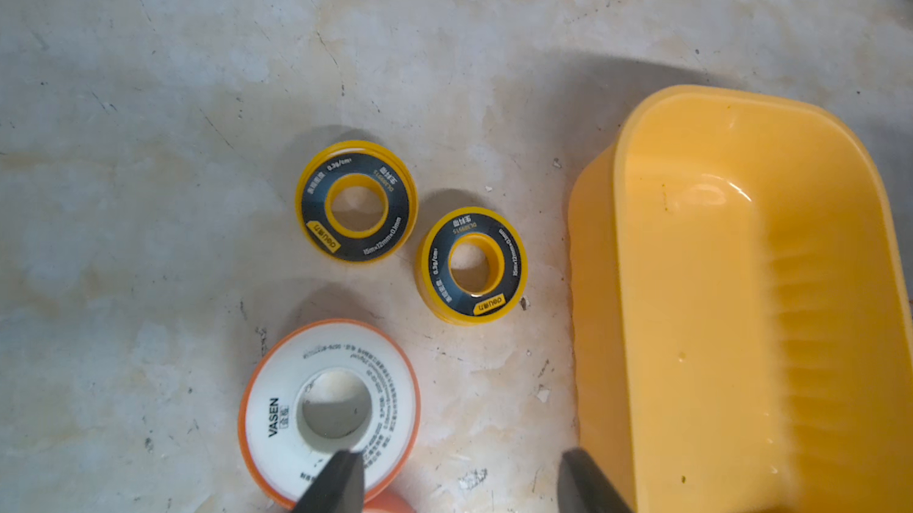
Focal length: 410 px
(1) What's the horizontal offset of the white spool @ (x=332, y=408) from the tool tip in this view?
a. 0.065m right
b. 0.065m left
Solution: b
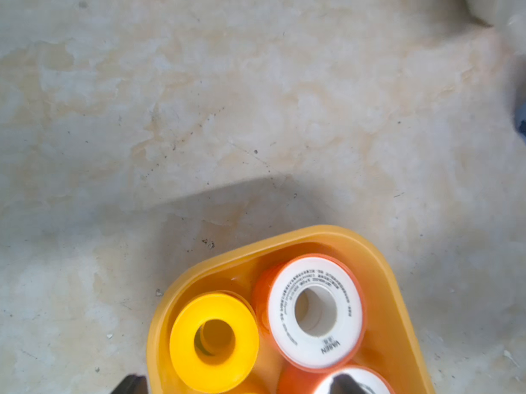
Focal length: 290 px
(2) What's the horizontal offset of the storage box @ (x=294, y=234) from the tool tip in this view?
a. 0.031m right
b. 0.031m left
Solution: a
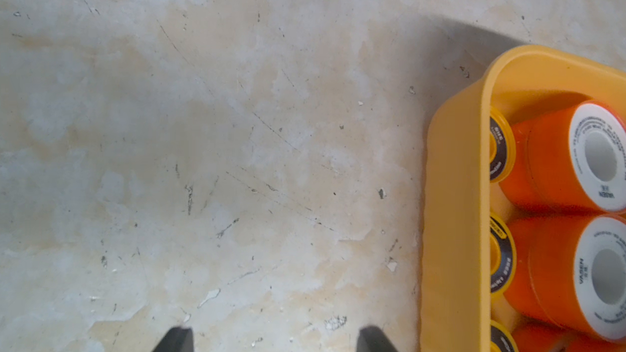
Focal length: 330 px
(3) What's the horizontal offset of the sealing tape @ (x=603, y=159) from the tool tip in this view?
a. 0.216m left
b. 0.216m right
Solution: b
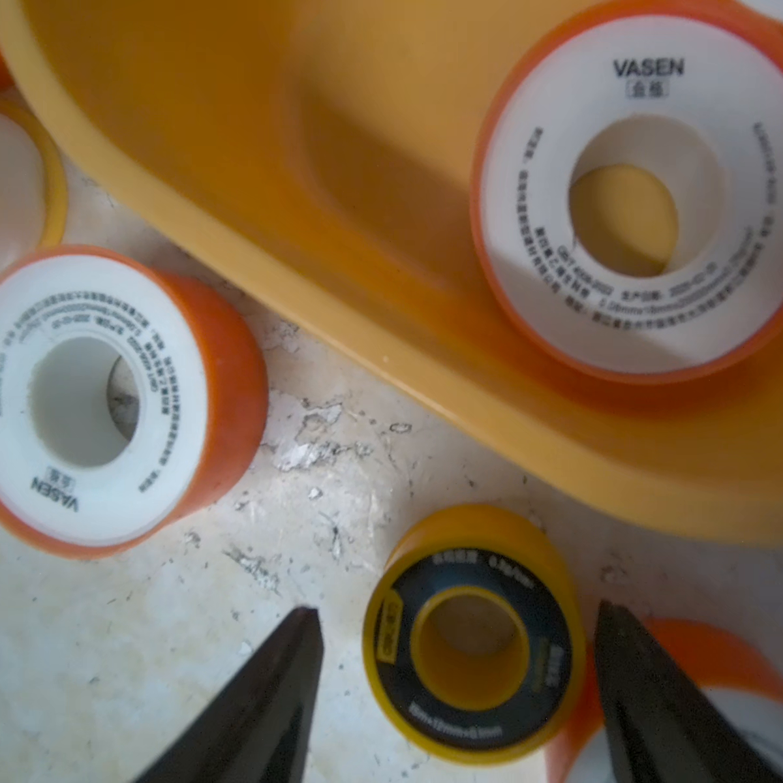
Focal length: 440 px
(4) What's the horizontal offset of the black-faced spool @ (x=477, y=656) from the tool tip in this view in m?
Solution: 0.009m right
